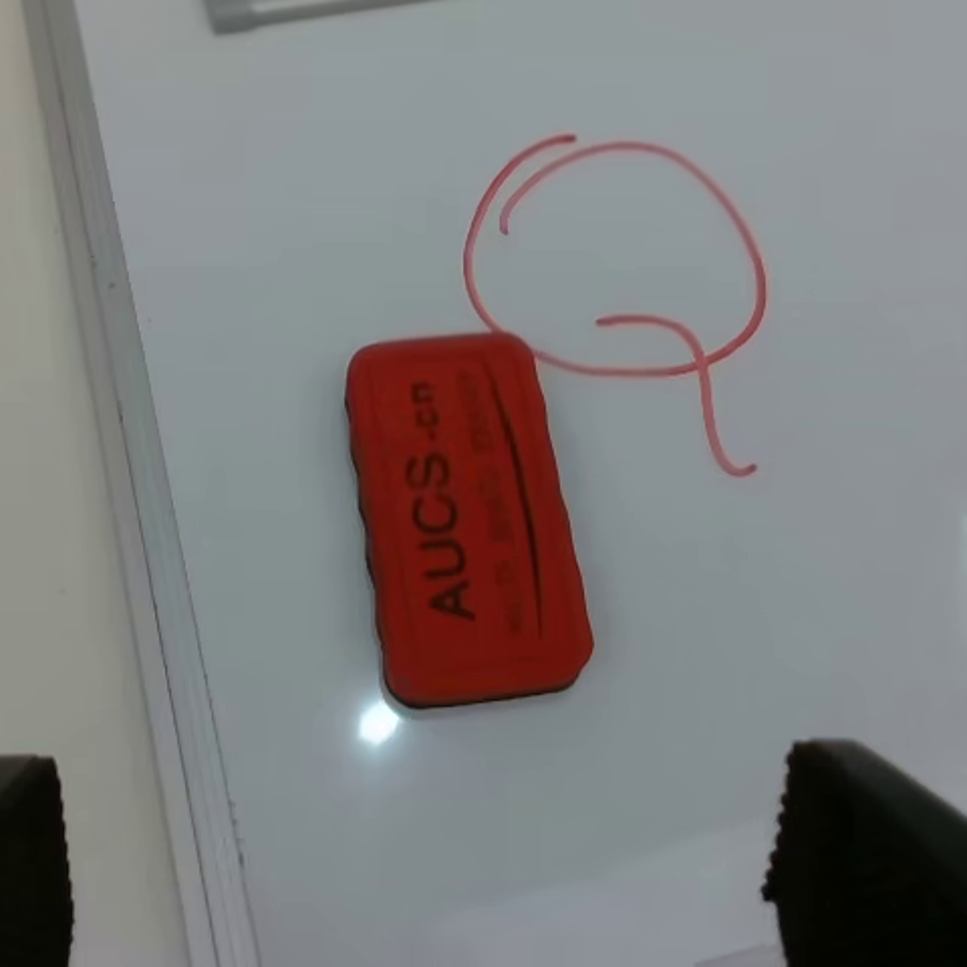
(1) What width must the gripper clear to close on the eraser located at column 464, row 524?
A) 2.2 cm B) 5.9 cm C) 3.6 cm
Solution: B
(2) How far does the eraser located at column 464, row 524 lie from the point of view of this shot?
A) 35.1 cm B) 85.7 cm C) 134.0 cm D) 54.8 cm
Solution: A
(3) how long is the eraser located at column 464, row 524 actually, not in the image
A) 11.2 cm B) 6.4 cm C) 19.3 cm
Solution: A
